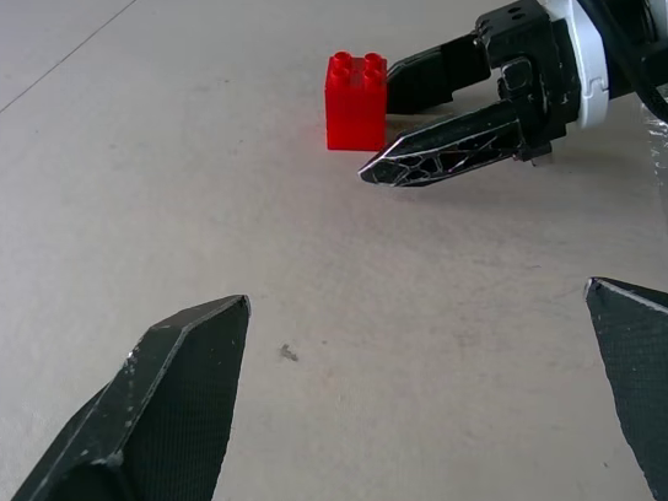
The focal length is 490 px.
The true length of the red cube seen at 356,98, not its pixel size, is 1.9 in.
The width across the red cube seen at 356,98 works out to 1.3 in.
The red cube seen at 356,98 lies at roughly 9.4 in from the camera.
